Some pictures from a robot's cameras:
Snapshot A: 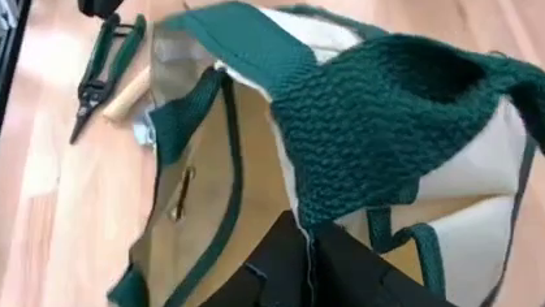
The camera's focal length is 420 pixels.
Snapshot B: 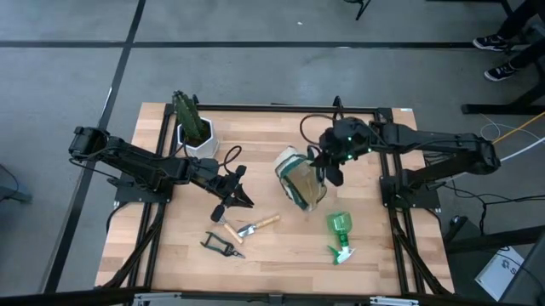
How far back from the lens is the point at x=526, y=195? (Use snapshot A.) 319 mm
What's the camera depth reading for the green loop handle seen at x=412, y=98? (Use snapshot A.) 100 mm
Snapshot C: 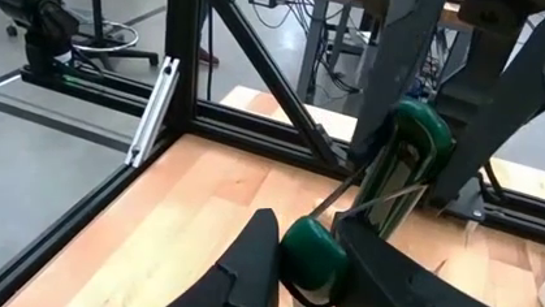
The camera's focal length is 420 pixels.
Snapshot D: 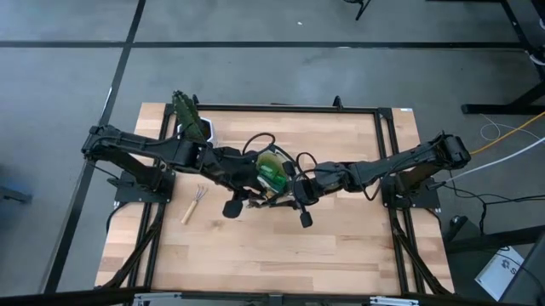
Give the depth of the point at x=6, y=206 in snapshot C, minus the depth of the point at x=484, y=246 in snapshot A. 1431 mm
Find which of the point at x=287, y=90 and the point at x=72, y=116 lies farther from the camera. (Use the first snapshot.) the point at x=72, y=116
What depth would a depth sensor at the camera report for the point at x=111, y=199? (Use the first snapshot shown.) 404 mm
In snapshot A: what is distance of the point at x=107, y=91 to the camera 460 mm
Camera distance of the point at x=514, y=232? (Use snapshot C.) 525 mm
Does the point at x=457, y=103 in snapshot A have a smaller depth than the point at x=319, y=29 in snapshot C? yes
